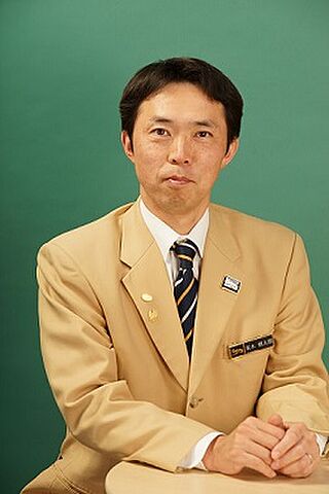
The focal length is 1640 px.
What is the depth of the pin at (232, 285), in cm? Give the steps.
Edge pixels: (222, 281), (240, 287)
Real size ≈ 2.9 cm
Size in the image = √((240 − 222)² + (287 − 281)²) = 19 px
Depth = focal length × real size ÷ size in the image = 1640 × 2.9 ÷ 19 = 250.3 cm
